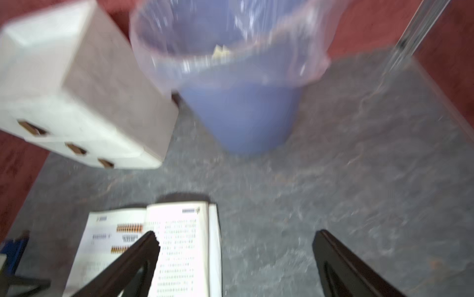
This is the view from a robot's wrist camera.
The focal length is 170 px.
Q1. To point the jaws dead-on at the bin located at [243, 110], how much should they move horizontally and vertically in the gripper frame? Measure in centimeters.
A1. right by 1.2 centimeters, up by 2.8 centimeters

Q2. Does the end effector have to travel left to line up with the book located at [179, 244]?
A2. yes

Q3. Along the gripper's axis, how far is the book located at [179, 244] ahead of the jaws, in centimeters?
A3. 15.0 centimeters

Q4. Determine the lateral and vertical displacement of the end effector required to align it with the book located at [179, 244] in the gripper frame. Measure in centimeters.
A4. left by 10.8 centimeters, down by 22.0 centimeters

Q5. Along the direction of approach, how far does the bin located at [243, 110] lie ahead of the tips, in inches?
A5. 6.1 inches

